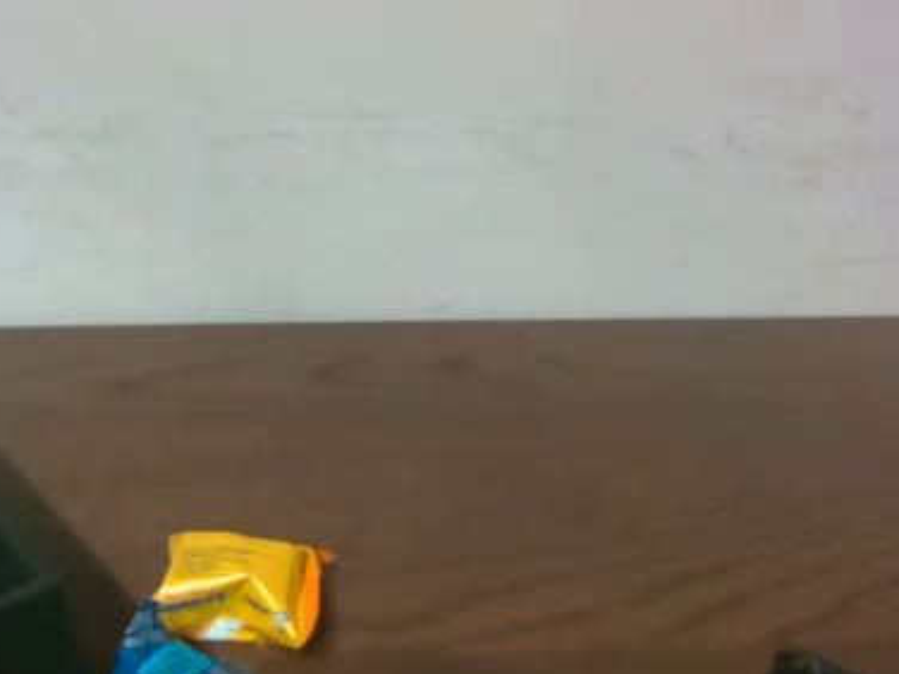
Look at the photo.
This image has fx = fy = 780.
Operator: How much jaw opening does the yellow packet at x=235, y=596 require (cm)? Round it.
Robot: Approximately 4cm
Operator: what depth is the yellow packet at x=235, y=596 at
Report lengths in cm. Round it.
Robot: Approximately 31cm
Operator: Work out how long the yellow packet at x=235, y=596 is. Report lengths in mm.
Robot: Approximately 61mm
